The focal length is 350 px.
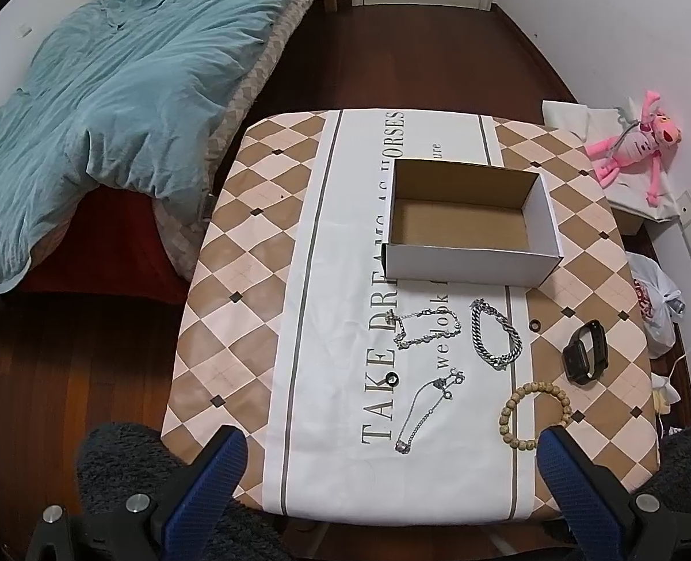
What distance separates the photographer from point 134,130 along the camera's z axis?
0.411m

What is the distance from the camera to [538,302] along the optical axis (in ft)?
1.169

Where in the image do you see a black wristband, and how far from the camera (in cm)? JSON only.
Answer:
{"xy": [585, 352], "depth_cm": 29.3}

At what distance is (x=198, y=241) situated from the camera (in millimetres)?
557

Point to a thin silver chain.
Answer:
(424, 328)

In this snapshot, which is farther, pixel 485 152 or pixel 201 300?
pixel 485 152

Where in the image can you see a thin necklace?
(427,408)

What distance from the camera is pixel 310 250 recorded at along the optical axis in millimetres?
419

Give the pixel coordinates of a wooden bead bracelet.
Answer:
(535, 416)

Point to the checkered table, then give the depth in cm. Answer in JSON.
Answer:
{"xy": [249, 302], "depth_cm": 39.6}

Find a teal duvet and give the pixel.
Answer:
[88, 100]

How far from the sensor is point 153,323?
91.2 cm

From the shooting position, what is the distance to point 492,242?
39.6 centimetres

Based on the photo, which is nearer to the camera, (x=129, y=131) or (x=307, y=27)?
(x=129, y=131)

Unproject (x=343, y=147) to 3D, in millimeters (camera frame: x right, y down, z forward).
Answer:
(-7, -197, 500)

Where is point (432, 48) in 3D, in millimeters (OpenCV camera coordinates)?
(394, -1216, 1497)

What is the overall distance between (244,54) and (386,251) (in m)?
0.574

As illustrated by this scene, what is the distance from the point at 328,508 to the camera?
11.23 inches

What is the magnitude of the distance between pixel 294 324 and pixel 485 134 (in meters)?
0.407

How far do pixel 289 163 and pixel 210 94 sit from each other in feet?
0.718

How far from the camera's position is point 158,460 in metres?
0.289

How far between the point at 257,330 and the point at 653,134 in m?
1.044
